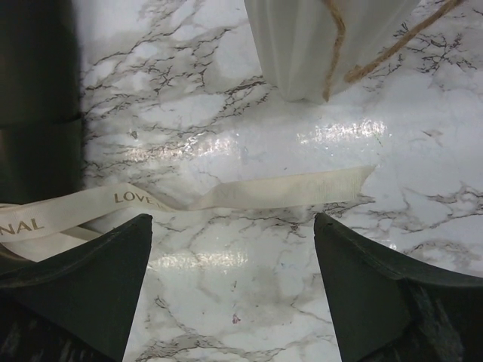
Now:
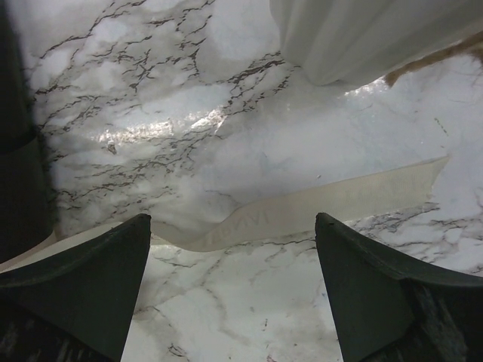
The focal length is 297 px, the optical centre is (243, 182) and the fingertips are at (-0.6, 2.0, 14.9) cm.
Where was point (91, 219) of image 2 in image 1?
[110, 185]
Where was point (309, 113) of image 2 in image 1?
[281, 121]
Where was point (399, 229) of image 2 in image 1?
[344, 215]
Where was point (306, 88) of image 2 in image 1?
[280, 103]
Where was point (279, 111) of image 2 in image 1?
[259, 117]
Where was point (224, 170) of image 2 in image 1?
[214, 157]
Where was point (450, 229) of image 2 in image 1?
[383, 219]
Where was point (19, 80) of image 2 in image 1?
[76, 78]
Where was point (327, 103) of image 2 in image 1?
[294, 115]
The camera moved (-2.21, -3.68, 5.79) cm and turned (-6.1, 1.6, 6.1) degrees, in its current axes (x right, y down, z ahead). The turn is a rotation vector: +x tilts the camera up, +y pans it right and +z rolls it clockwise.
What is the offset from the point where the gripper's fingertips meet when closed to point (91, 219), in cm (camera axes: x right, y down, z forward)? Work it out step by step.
Same point in image 1: (110, 185)
Lens distortion: small
Corrected for the turn = (110, 185) rotated by (6.1, -1.6, -6.1) degrees = (99, 168)
Parallax in y = 168 − 219 = -51 px
Pixels from centre = 168 − 182 = -14 px
Depth = (focal length × move down − pixels from centre × move ahead) / parallax = (297 × (-3.68) − (-14) × 5.79) / (-51) = (-1092.96 − (-81.06)) / (-51) = -1011.9 / (-51) = 19.8 cm
Right of the camera ≈ -10.3 cm
Down from the camera ≈ 2.5 cm
Offset = (right, down, depth) − fingertips = (-10.3, 2.5, 19.8) − (-0.6, 2.0, 14.9) = (-9.7, 0.5, 4.9) cm
Would the fingertips close on that exact spot? no
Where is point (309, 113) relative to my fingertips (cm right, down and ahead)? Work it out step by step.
Same point in image 1: (281, 121)
Lens distortion: small
Corrected for the turn = (281, 121) rotated by (6.1, -1.6, -6.1) degrees = (265, 84)
Parallax in x = 265 − 309 = -44 px
Pixels from centre = 265 − 243 = 22 px
Depth = (focal length × move right − pixels from centre × move ahead) / parallax = (297 × (-2.21) − 22 × 5.79) / (-44) = (-656.37 − 127.38) / (-44) = -783.75 / (-44) = 17.8 cm
Right of the camera = (x − centre x) × depth / focal length = (309 − 243) × 17.8 / 297 = 4.0 cm
Down from the camera = (y − centre y) × depth / focal length = (113 − 182) × 17.8 / 297 = -4.1 cm
Offset = (right, down, depth) − fingertips = (4.0, -4.1, 17.8) − (-0.6, 2.0, 14.9) = (4.6, -6.1, 2.9) cm
Would the fingertips close on that exact spot? no
